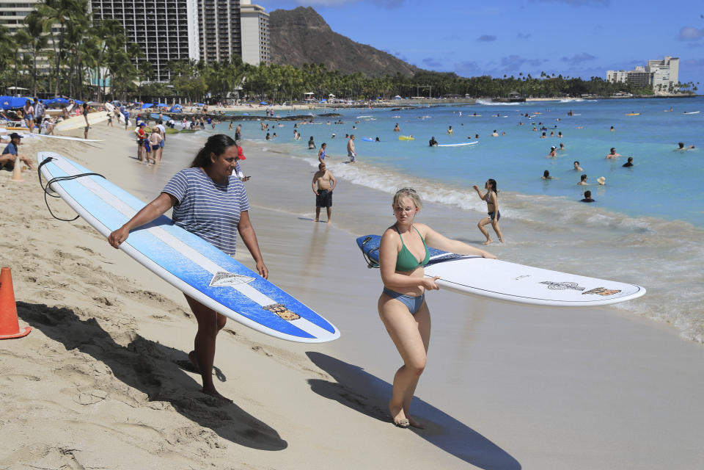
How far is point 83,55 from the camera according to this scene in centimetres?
7162

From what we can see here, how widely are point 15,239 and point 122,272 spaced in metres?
1.17

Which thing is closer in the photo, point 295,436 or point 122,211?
point 295,436

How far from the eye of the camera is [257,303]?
11.5ft

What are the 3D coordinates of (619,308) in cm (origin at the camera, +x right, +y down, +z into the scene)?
(311, 86, 702)

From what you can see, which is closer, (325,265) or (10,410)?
(10,410)

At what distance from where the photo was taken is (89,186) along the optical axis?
4.77m

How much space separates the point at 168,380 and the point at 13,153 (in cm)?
1075

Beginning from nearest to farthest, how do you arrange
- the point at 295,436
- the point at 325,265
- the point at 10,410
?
1. the point at 10,410
2. the point at 295,436
3. the point at 325,265

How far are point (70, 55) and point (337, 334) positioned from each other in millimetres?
76021

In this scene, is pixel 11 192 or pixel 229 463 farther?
pixel 11 192

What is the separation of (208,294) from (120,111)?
56.6m

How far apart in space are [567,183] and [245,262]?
16.6m

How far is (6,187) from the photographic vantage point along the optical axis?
10031 millimetres

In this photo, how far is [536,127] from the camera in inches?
2435

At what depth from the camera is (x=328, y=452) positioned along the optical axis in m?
3.48

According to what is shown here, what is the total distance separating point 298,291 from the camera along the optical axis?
7.32m

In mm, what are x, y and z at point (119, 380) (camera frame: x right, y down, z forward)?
(-1406, 879, 3641)

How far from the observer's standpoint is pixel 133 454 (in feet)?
9.15

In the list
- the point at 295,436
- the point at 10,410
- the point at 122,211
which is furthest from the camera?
the point at 122,211

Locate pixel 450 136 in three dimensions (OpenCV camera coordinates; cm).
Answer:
(833, -827, 5094)

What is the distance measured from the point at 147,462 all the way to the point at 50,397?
2.60 ft

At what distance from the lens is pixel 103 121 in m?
46.6
